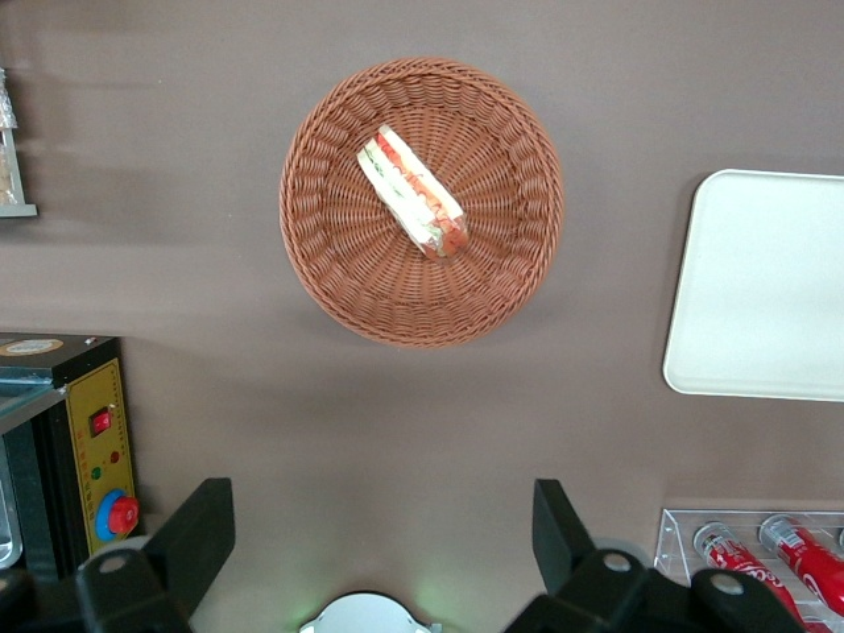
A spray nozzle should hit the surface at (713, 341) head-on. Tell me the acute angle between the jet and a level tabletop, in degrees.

89

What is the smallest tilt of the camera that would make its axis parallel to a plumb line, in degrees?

14

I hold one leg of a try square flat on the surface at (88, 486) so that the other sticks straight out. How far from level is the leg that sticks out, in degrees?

2

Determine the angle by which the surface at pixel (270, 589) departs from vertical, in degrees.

90

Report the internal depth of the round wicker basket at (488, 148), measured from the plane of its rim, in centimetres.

4.6

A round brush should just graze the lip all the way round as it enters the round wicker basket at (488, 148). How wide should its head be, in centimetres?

27.5

